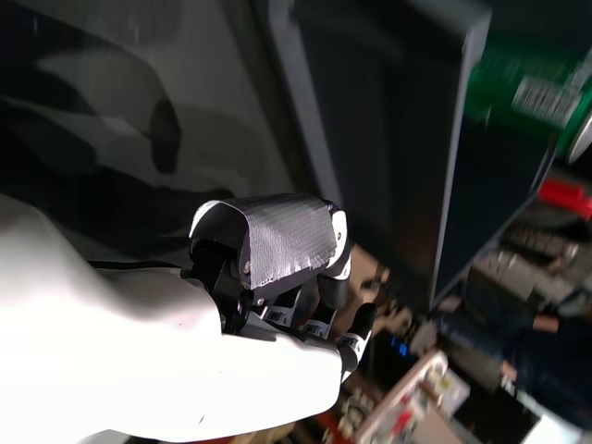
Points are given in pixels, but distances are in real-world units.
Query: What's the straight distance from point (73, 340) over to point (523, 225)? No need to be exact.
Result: Approx. 121 cm
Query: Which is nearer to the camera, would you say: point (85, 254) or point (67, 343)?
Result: Point (67, 343)
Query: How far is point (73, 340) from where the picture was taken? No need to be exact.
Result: Approx. 7 cm
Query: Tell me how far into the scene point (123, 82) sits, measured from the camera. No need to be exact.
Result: Approx. 16 cm
